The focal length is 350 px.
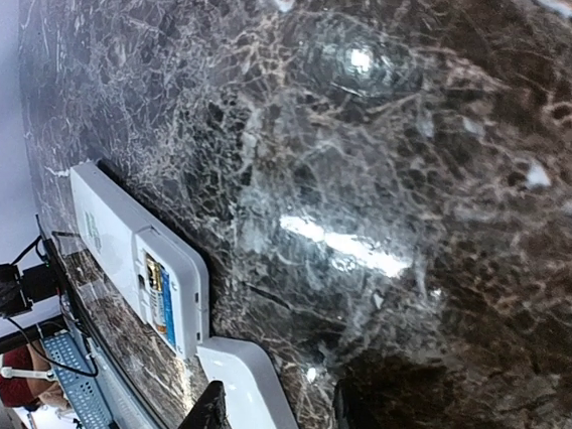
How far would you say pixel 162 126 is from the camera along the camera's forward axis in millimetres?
125

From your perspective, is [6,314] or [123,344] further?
[6,314]

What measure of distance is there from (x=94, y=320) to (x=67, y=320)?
0.39 metres

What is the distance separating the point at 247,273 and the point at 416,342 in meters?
0.06

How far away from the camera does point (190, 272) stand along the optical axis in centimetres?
12.0

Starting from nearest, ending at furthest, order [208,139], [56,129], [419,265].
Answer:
[419,265] → [208,139] → [56,129]

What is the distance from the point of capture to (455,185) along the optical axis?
5.9cm

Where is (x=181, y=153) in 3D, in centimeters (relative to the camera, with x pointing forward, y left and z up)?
(11.9, 3.7, 2.2)

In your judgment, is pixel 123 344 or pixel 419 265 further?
pixel 123 344

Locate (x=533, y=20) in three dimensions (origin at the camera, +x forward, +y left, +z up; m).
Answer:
(0.040, -0.040, 0.032)

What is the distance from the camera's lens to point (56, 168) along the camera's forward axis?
305mm

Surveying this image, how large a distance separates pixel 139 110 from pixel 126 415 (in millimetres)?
529

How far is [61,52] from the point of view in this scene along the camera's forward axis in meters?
0.22

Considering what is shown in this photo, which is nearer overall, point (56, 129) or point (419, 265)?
point (419, 265)

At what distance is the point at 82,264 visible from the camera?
32.2 centimetres

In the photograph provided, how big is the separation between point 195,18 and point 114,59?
7.6 centimetres

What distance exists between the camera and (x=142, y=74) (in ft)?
0.42

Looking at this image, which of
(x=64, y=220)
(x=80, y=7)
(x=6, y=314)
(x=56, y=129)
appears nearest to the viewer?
(x=80, y=7)

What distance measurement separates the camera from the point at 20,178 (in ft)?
1.85

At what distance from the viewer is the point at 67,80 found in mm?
214

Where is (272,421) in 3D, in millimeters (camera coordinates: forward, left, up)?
(109, 5, -75)

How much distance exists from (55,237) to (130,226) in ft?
1.36

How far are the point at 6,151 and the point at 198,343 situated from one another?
2.209 ft
